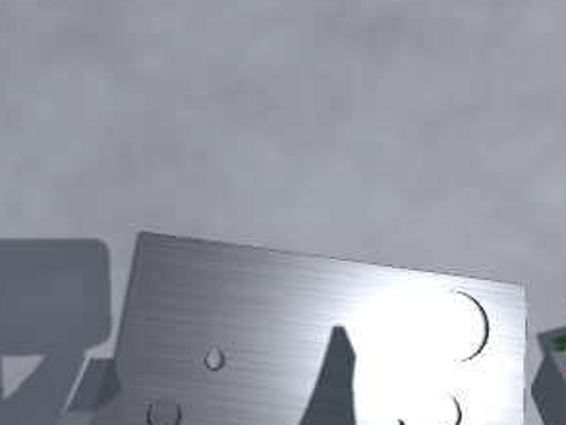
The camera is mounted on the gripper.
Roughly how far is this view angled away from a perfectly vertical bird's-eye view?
13 deg

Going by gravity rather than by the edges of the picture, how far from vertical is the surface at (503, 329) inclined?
90 deg

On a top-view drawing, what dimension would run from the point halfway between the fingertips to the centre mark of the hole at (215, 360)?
3.7 cm

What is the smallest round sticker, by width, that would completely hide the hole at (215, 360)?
0.9 cm

